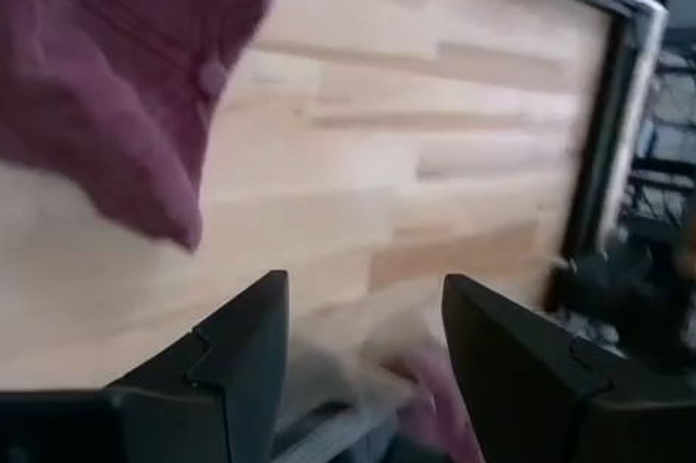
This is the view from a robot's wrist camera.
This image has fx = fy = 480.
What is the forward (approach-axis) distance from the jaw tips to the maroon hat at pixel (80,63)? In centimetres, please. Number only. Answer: 9
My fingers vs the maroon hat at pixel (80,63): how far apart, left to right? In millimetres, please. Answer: left by 103
